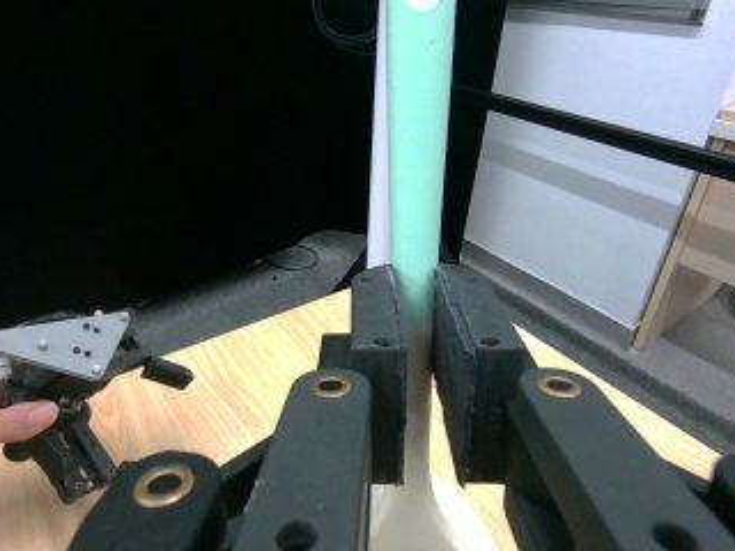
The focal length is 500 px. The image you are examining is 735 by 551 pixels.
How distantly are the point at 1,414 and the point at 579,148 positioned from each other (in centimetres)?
150.9

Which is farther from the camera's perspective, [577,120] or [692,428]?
[692,428]

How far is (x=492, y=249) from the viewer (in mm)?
1858

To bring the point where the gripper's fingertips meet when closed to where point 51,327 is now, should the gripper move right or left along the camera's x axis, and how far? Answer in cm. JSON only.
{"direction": "left", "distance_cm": 20.9}

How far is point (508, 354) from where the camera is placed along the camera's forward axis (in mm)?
74

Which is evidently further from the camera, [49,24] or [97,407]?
[49,24]

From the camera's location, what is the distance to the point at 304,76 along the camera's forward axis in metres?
1.50

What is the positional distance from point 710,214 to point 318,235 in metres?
1.34

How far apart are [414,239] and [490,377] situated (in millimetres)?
31

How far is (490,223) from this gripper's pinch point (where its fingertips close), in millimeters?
1781

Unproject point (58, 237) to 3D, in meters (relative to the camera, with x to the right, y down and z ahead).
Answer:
(-0.810, -0.099, 1.308)

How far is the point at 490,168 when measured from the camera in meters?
1.75

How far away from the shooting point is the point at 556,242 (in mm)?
1627

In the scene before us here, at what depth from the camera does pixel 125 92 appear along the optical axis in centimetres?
123.4

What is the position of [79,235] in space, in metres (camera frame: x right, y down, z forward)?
(-0.773, -0.108, 1.338)

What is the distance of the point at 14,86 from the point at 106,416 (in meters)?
0.96

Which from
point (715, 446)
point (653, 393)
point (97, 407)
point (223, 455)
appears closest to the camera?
point (223, 455)

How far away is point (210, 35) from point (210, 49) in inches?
1.31

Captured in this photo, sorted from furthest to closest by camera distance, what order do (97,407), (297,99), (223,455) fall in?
1. (297,99)
2. (97,407)
3. (223,455)

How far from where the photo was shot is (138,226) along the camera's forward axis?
1422mm

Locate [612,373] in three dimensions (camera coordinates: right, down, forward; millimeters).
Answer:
(707, 282, 1432)

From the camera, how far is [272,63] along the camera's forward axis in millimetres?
1424

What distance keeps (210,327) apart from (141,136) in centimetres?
58.5

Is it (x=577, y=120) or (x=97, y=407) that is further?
(x=577, y=120)

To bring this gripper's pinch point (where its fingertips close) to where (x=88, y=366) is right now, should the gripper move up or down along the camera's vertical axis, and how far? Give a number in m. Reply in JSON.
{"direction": "down", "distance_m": 0.052}

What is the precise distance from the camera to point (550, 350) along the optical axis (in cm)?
61.0

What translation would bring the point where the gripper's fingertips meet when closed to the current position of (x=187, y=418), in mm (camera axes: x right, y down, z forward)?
(-191, 138, 391)
